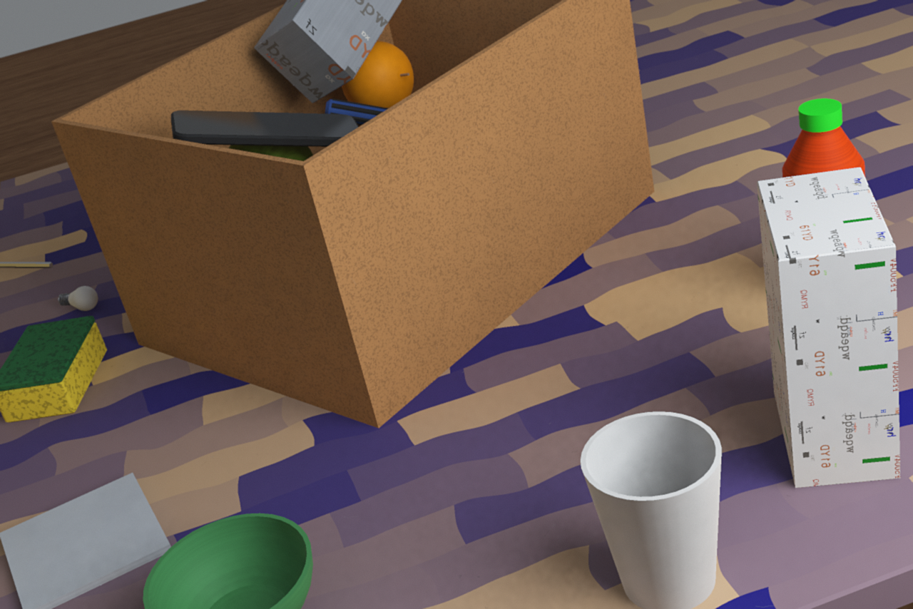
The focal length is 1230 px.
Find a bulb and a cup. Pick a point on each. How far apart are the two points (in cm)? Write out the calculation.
Bulb: at (80, 298), depth ≈ 117.9 cm
Cup: at (662, 527), depth ≈ 66.9 cm
Offset in the image plane ≈ 48.8 cm
Depth offset = 117.9 − 66.9 = 51.0 cm
Straight-line distance = √(offset in the image plane² + depth offset²) = √(48.8² + 51.0²) = 70.6 cm
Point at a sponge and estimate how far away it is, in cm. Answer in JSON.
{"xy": [50, 369], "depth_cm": 103.0}
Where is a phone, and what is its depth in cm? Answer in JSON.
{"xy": [260, 128], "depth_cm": 99.5}
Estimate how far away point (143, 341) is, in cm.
110.7
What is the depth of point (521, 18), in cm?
115.9
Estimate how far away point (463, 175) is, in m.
0.95
